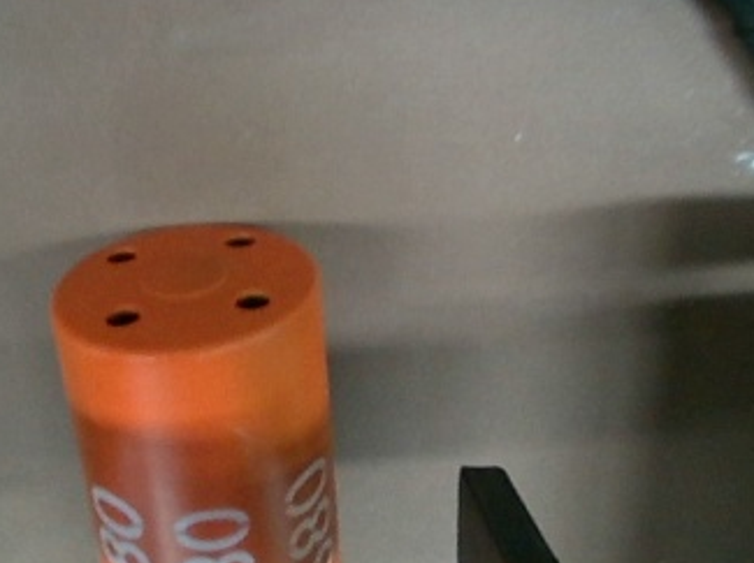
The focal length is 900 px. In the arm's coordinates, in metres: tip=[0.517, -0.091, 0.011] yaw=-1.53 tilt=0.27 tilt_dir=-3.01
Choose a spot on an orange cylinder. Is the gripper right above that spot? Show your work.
Orange cylinder: pixel (198, 455)
Going straight down, the gripper lands at: (199, 490)
Error right in the image ≈ 0.001 m
Error up in the image ≈ 0.025 m
Image right, in the arm's axes = (cos(yaw), sin(yaw)) = (cos(-1.53), sin(-1.53)) = (0.041, -0.999)
Image up, in the arm's axes = (-sin(yaw), cos(yaw)) = (0.999, 0.041)
Move = error right × image right + error up × image up = 0.001 × (0.041, -0.999) + 0.025 × (0.999, 0.041) = (0.025, 0.000) m
New position = tip + move = (0.517, -0.091) + (0.025, 0.000) = (0.542, -0.091) m
Length of the move = √(0.025² + 0.000²) = 0.025 m
Lined up (within 0.02 m)? 0.025 ≥ 0.02, so no
